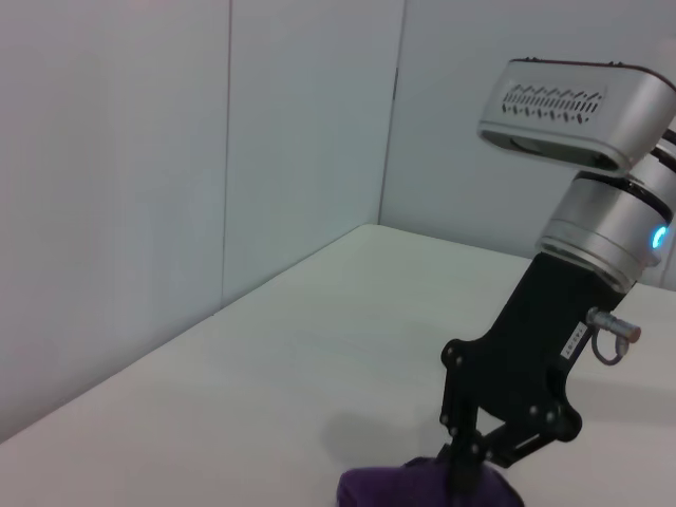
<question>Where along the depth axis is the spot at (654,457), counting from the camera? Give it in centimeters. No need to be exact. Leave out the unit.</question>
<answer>49</answer>
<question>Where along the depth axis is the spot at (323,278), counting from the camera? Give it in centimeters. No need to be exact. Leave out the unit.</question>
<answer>76</answer>
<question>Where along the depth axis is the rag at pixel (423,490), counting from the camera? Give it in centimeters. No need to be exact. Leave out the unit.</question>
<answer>36</answer>
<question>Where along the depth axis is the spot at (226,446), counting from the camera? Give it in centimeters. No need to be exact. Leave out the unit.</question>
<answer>45</answer>
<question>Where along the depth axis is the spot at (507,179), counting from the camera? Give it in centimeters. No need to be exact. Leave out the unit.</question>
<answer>91</answer>
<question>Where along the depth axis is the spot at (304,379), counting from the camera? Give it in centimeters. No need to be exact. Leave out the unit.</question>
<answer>54</answer>
